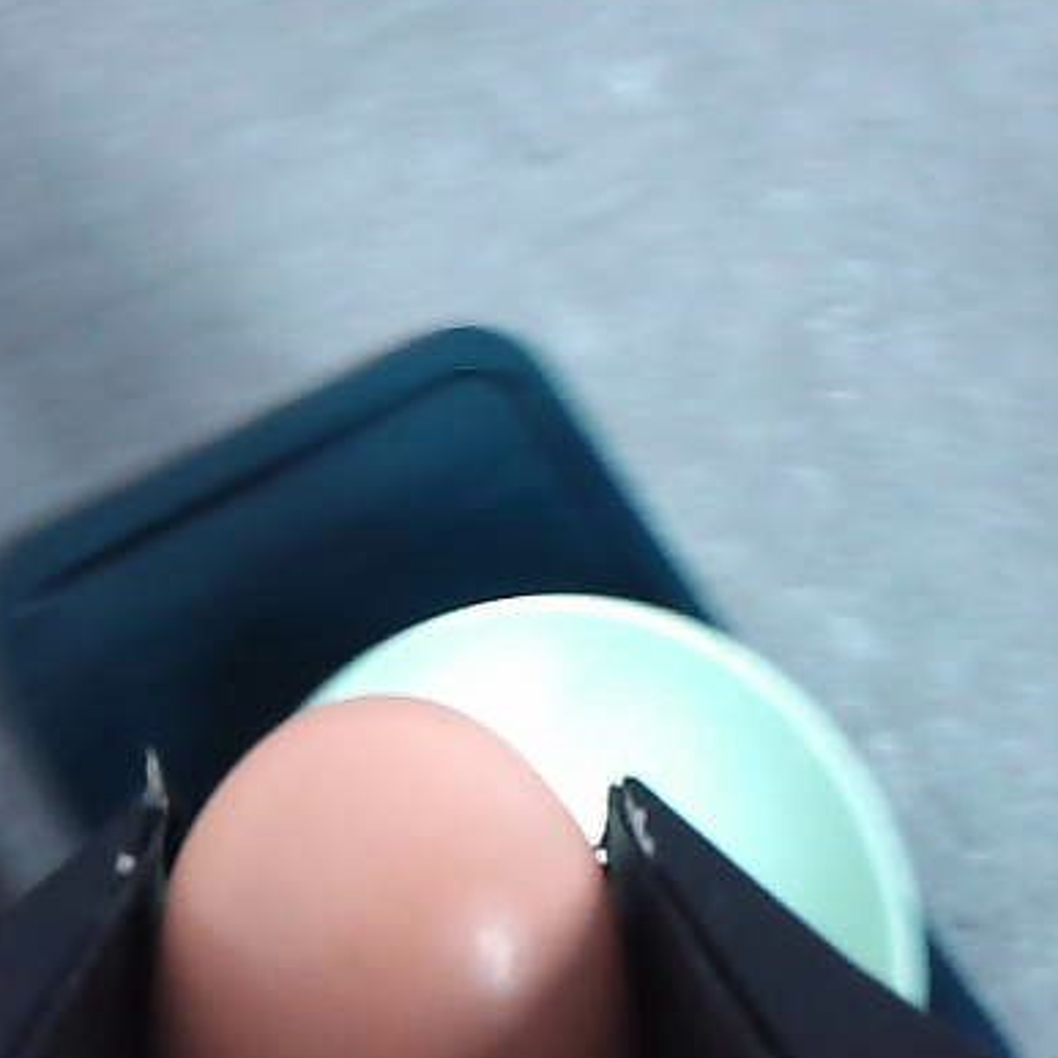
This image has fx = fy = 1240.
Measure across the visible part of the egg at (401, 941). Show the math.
Physical span ≈ 3.9 cm
Edge pixels: (159, 941), (619, 941)
Span in pixels = 619 − 159 = 460 px
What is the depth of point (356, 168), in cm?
36.6
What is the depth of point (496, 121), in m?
0.377
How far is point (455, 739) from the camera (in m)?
0.109
